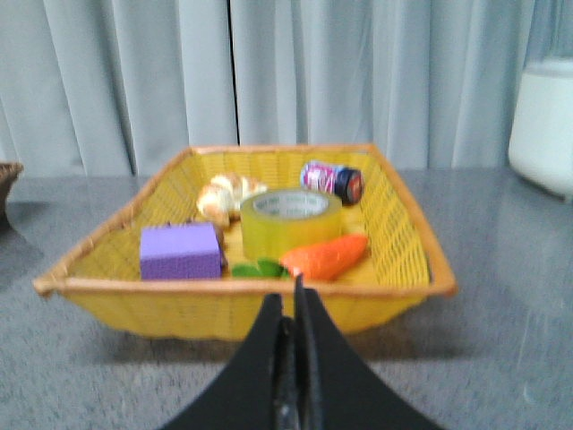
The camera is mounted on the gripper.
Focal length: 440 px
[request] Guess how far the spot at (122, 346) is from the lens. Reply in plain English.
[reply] The range from the camera to the spot at (122, 346) is 354 mm.
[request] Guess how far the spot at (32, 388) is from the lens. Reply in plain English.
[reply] The range from the camera to the spot at (32, 388) is 313 mm.
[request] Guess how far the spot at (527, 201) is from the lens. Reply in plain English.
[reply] The range from the camera to the spot at (527, 201) is 622 mm.
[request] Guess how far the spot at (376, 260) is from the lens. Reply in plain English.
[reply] The range from the camera to the spot at (376, 260) is 440 mm.
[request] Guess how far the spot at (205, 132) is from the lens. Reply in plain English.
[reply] The range from the camera to the spot at (205, 132) is 776 mm.
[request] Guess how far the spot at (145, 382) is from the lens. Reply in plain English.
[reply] The range from the camera to the spot at (145, 382) is 316 mm.
